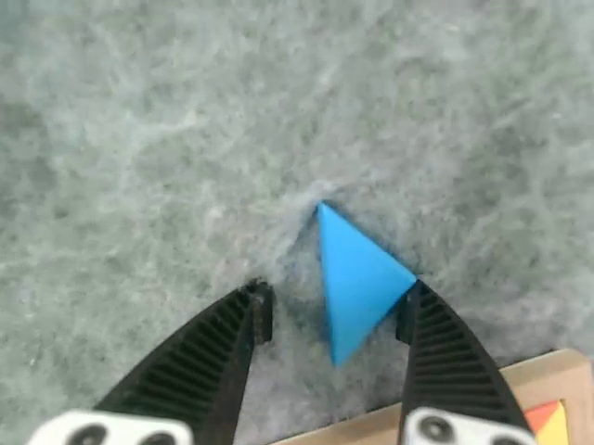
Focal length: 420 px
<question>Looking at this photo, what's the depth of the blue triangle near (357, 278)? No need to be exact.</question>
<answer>Along the camera's viewing axis, the blue triangle near (357, 278) is 5 inches out.</answer>
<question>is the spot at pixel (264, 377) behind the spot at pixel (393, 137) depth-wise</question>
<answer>Yes</answer>
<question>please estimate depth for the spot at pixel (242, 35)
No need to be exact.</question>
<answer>The spot at pixel (242, 35) appears at a camera distance of 4 inches.</answer>
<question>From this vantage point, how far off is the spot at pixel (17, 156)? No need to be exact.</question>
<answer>The spot at pixel (17, 156) appears at a camera distance of 4 inches.</answer>
